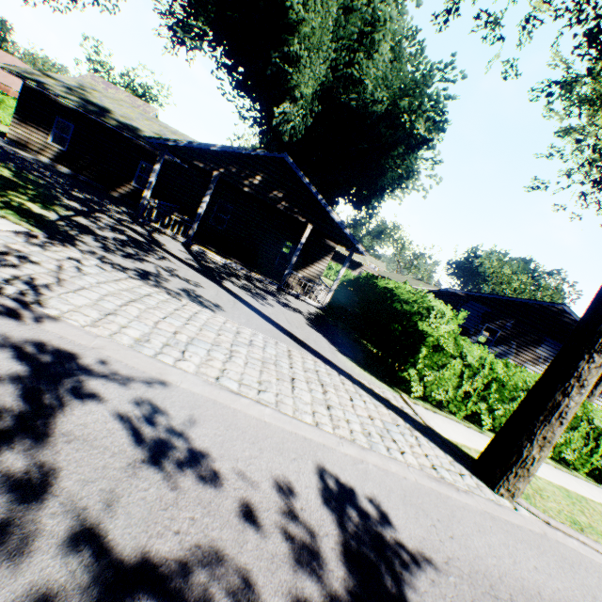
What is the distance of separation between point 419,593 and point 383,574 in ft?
1.35

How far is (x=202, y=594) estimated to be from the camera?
7.13 ft

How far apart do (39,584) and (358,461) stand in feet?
12.5

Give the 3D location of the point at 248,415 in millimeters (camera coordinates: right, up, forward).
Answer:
(-762, -1669, 4395)

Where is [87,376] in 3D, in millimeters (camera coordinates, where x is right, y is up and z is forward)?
(-2542, -900, 3576)

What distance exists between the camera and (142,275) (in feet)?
25.6

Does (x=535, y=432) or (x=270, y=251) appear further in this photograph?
(x=270, y=251)

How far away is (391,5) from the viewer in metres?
20.4

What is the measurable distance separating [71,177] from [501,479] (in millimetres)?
22981

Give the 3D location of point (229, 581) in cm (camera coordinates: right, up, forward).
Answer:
(-56, -217, 233)

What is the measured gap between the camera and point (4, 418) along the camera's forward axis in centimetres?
266

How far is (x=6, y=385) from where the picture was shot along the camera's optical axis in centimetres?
296

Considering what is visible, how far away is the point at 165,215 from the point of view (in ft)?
57.2

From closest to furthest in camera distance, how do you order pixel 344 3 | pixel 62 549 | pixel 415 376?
pixel 62 549
pixel 415 376
pixel 344 3

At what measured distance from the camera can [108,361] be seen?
4004 mm

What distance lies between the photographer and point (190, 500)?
2779 millimetres

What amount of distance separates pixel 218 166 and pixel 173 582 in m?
14.7

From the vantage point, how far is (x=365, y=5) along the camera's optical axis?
2139 centimetres

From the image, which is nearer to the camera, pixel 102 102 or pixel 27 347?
pixel 27 347

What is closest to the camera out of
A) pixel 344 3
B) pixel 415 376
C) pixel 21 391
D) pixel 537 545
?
pixel 21 391

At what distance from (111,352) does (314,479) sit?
128 inches

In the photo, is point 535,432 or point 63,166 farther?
point 63,166

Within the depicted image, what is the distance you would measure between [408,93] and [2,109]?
32.7 m
